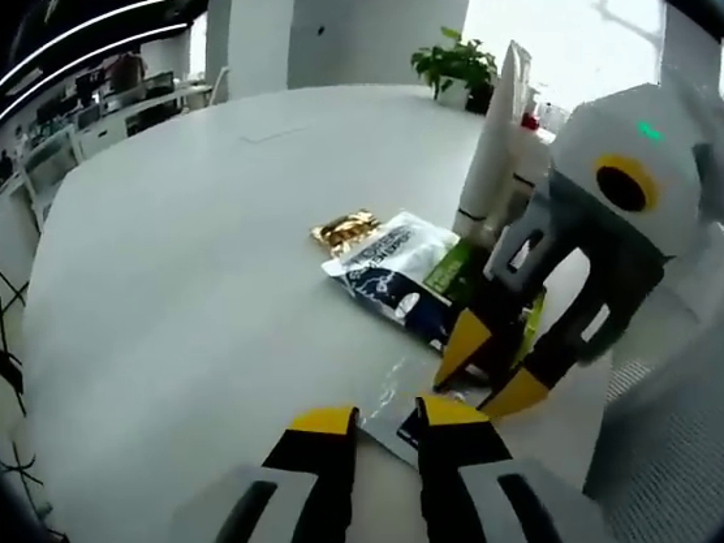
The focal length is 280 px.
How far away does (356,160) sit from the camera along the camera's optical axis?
0.374 meters

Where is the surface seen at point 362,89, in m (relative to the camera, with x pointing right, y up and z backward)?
(-0.012, 0.816, -1.044)

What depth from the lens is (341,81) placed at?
2657 millimetres

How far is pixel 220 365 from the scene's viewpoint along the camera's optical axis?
0.146 m

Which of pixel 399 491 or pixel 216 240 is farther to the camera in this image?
pixel 216 240

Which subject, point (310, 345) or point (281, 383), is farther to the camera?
point (310, 345)

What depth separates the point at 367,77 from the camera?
2.469 m

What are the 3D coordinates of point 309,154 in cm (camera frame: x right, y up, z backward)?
(-8.1, 17.5, -38.4)

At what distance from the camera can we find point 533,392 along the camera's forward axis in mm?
106

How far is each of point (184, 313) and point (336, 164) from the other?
276mm

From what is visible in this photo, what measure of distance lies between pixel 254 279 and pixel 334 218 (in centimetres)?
10.1

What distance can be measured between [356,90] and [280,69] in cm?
204.9

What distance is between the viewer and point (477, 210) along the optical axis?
0.713 ft

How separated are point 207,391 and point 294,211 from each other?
0.616 feet

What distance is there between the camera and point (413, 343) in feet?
0.555

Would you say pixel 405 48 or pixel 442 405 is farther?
pixel 405 48

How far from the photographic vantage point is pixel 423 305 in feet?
0.617
